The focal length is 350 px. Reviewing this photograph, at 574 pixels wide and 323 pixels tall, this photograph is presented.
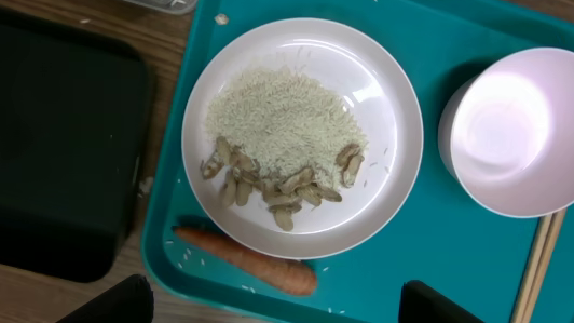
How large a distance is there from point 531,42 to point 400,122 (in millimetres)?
122

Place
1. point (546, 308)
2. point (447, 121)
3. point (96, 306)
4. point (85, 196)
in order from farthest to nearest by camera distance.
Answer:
point (546, 308)
point (85, 196)
point (447, 121)
point (96, 306)

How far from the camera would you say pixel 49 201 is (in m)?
0.290

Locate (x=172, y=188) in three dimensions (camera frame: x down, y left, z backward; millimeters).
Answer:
(23, 98, -294)

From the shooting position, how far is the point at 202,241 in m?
0.290

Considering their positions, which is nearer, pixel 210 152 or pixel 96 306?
pixel 96 306

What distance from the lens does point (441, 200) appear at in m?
0.305

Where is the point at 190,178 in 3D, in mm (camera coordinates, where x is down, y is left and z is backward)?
(14, 76, -273)

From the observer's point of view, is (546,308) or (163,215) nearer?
(163,215)

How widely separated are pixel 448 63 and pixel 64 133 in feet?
1.041

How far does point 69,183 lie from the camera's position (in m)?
0.289

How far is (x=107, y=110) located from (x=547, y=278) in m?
0.414

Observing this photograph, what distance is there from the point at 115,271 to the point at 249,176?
0.503ft

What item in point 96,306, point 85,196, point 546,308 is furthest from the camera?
point 546,308

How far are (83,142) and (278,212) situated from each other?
0.563 feet

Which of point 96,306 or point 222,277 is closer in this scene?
point 96,306

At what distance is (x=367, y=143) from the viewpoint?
290mm

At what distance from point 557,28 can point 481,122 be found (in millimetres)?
85

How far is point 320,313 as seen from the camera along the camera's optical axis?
1.042 feet

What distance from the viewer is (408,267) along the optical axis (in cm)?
31.4

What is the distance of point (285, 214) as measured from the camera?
0.966 ft

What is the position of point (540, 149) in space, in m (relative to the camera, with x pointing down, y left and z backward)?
(-0.010, -0.210, -0.295)

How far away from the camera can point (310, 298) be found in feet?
1.039
